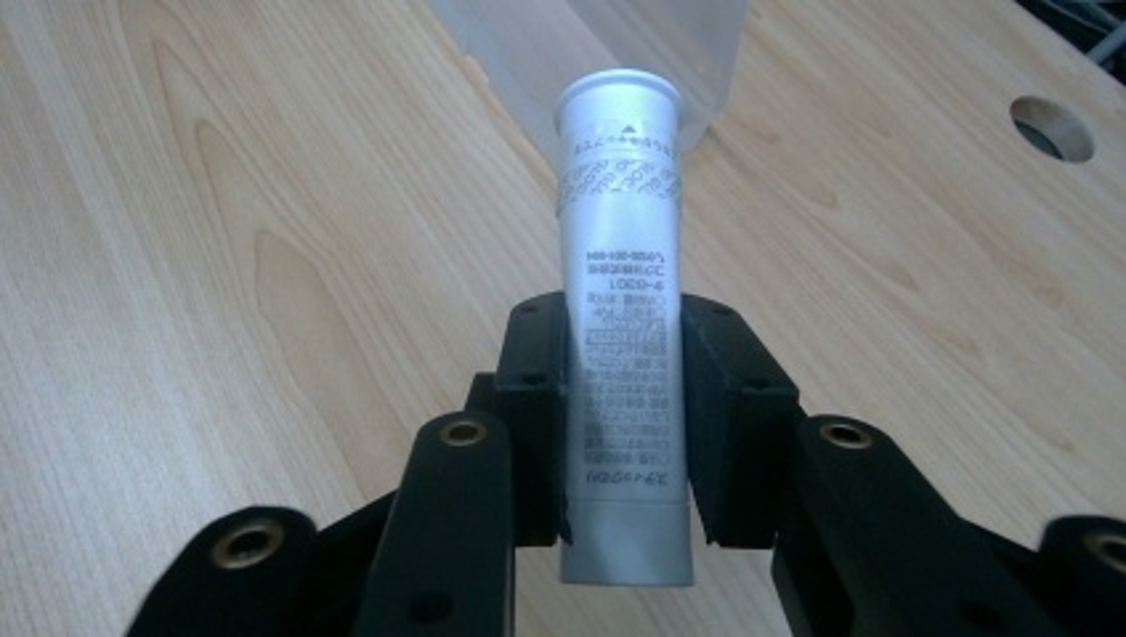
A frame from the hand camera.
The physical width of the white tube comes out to 0.019 meters.
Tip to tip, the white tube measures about 0.093 meters.
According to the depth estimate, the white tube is 0.095 meters from the camera.
